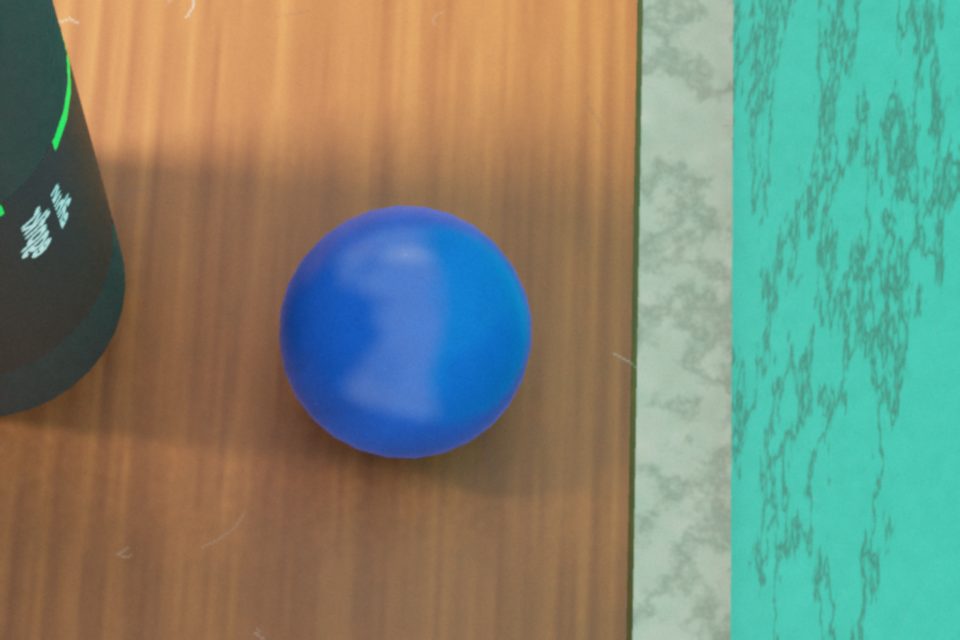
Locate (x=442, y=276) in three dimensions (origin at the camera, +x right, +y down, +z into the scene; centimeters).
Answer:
(-0.9, -1.1, 58.8)

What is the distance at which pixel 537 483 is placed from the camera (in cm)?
64.1

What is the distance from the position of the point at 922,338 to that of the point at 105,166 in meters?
0.420

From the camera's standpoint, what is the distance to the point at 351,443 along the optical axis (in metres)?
0.608

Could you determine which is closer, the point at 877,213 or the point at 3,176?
the point at 3,176

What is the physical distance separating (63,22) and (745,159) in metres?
0.821

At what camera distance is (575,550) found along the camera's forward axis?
636mm

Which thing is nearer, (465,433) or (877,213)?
(465,433)

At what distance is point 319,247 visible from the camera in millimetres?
605

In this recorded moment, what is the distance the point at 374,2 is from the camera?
2.227 feet

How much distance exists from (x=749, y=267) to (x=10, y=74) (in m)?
0.978

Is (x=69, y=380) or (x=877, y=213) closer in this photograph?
(x=69, y=380)

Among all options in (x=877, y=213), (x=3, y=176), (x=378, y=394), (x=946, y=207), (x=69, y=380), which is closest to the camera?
(x=3, y=176)

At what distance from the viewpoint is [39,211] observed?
0.519 metres

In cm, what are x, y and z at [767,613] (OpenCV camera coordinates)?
(15.9, 16.2, 128.5)

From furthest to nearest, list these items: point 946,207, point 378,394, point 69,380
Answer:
point 946,207 > point 69,380 > point 378,394

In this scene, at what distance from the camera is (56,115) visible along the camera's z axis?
1.636 feet

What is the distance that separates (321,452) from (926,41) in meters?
0.440

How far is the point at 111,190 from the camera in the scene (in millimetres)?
657

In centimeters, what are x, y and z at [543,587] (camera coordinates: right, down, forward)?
(1.7, 7.3, 63.3)

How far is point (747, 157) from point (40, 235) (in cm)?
94.5

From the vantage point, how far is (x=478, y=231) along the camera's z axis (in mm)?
611

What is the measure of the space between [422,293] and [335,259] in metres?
0.026
